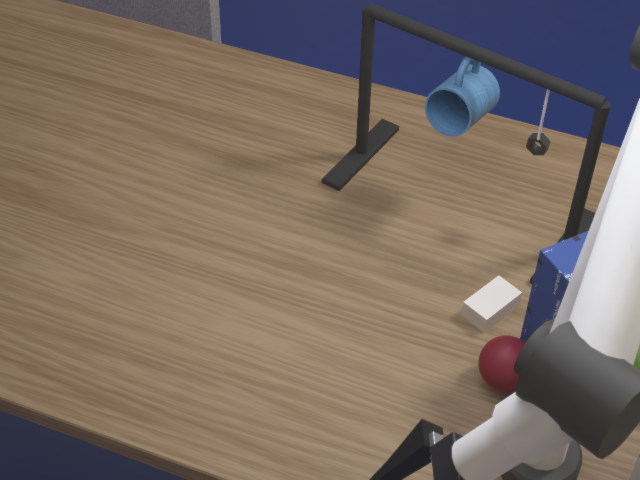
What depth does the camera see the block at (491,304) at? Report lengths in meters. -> ~1.42 m
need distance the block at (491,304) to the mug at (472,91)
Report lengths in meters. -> ~0.27 m
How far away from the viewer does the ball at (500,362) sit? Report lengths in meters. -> ~1.31 m
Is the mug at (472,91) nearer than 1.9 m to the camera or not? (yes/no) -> Yes
